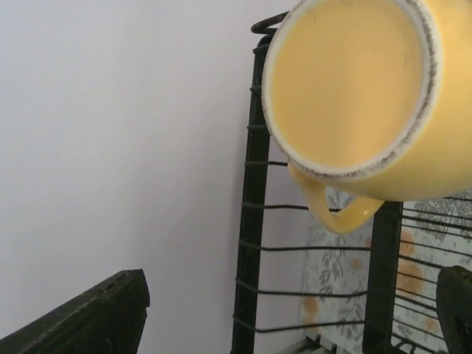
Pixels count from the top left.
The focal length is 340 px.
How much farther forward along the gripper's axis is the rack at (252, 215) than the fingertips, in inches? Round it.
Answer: Approx. 4in.
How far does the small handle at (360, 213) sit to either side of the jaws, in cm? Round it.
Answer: Maybe 3cm to the right.
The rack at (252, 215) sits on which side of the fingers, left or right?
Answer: Left, that's it.
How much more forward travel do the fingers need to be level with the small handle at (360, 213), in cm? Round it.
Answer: Approx. 7cm.
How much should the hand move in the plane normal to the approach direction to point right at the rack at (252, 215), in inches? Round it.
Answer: Move 1in to the left and 2in down.
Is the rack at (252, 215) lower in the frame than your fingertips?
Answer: No.
